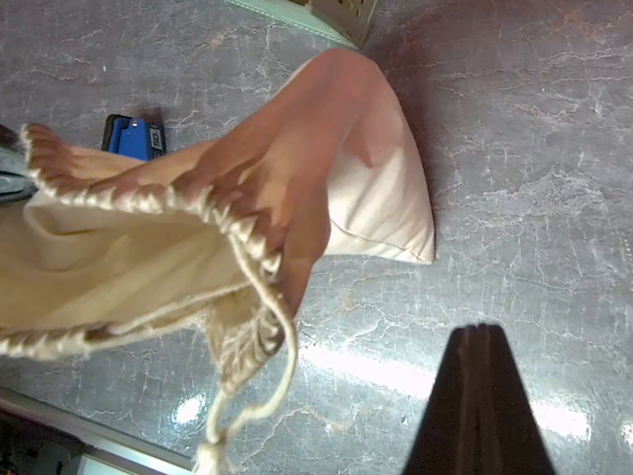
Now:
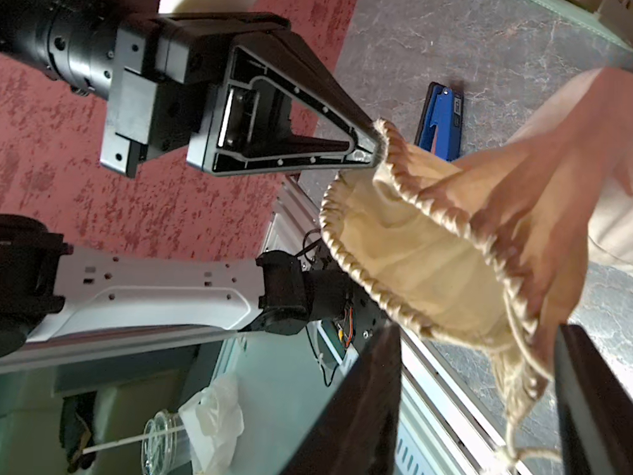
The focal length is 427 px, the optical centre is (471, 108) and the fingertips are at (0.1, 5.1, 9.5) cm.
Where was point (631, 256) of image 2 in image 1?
[380, 234]
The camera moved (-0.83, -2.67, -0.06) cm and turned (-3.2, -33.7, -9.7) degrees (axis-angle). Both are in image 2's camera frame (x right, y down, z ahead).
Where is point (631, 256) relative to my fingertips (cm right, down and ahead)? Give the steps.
Same point in image 1: (380, 234)
Lens distortion: small
Corrected for the turn = (380, 234) rotated by (3.2, 33.7, 9.7) degrees = (619, 217)
Parallax in y = 217 - 256 = -39 px
Pixels from centre = 217 - 108 = 109 px
Depth = (focal length * move down - pixels from centre * move ahead) / parallax = (427 * (-2.67) - 109 * (-0.06)) / (-39) = (-1140.09 - (-6.54)) / (-39) = -1133.55 / (-39) = 29.1 cm
Right of the camera ≈ 10.9 cm
Down from the camera ≈ 9.4 cm
From the fingertips = (right, down, depth) - fingertips = (10.9, 9.4, 29.1) - (0.1, 5.1, 9.5) = (10.8, 4.3, 19.6) cm
Between the fingers? no
